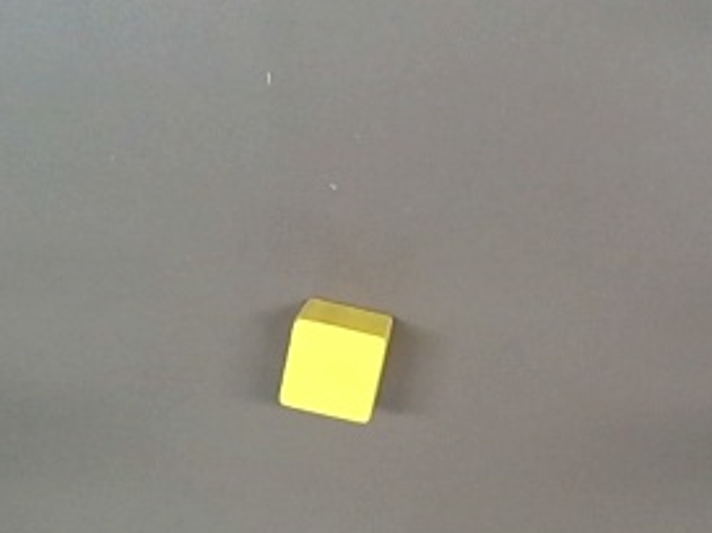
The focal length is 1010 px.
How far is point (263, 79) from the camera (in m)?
0.548
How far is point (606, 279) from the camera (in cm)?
57.4
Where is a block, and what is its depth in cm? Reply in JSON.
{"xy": [336, 349], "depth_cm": 53.2}
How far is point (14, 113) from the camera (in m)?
0.551
